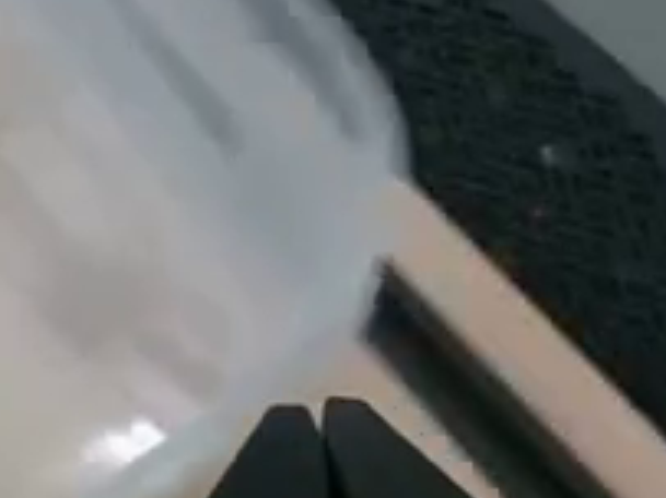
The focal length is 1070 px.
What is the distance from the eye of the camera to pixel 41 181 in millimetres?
243

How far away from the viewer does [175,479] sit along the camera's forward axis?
0.22m

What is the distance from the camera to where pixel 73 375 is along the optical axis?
22.4cm

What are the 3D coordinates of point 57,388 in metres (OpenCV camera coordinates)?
(-0.060, 0.030, 0.223)

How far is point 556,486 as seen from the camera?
0.23 meters

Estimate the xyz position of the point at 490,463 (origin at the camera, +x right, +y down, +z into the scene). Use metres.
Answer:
(0.032, 0.044, 0.224)

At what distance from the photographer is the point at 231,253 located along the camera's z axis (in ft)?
0.79

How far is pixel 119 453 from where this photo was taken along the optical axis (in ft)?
0.72

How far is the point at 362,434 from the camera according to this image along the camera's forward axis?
0.10 metres

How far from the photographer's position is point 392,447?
94mm

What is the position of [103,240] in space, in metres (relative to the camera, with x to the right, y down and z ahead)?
(-0.053, -0.002, 0.238)

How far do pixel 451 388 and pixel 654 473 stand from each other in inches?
1.78

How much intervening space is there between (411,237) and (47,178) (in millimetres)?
86

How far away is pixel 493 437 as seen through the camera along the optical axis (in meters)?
0.23
